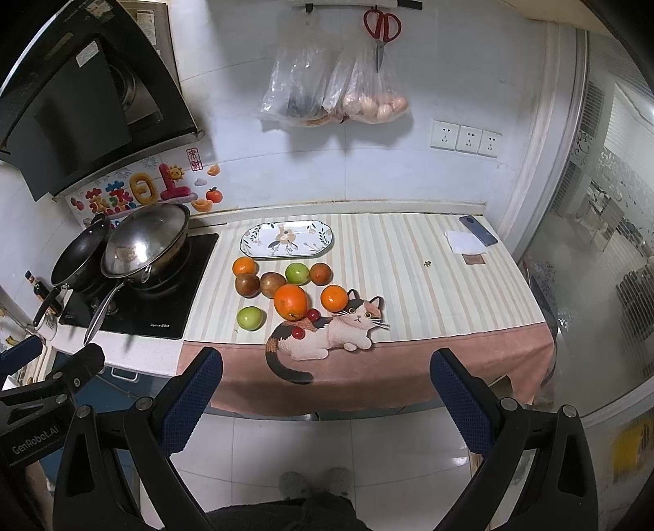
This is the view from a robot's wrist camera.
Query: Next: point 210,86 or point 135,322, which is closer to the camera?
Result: point 210,86
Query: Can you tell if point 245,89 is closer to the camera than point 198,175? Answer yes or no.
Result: yes
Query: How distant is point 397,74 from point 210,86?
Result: around 48.9 centimetres
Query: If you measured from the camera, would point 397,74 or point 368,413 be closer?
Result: point 397,74
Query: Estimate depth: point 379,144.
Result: around 65.6 centimetres
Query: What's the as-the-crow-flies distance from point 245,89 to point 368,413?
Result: around 138.7 centimetres
